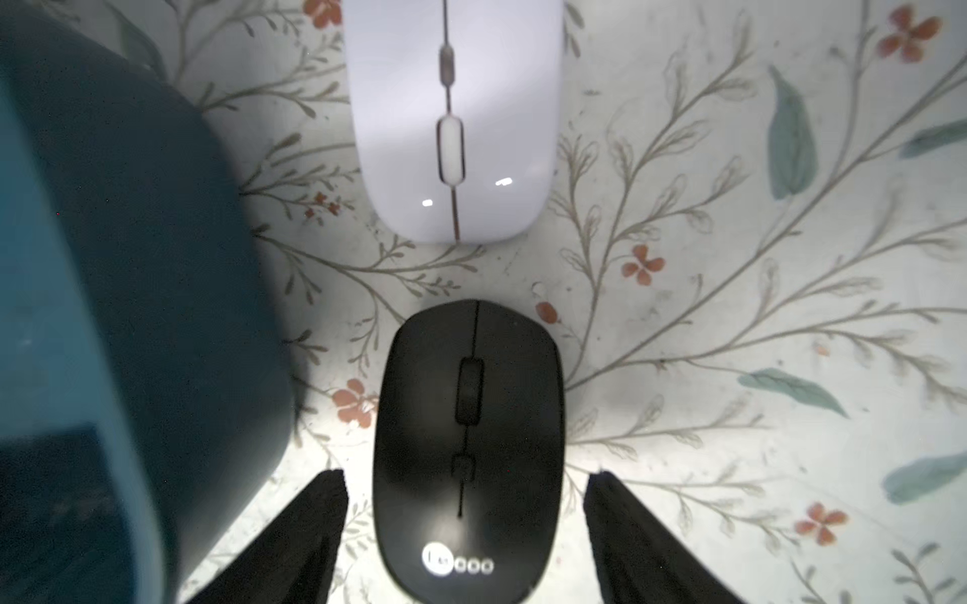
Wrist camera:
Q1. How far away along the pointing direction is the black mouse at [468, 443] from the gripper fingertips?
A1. roughly 0.008 m

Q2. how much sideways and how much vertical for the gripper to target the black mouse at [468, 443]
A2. left by 0.001 m, up by 0.008 m

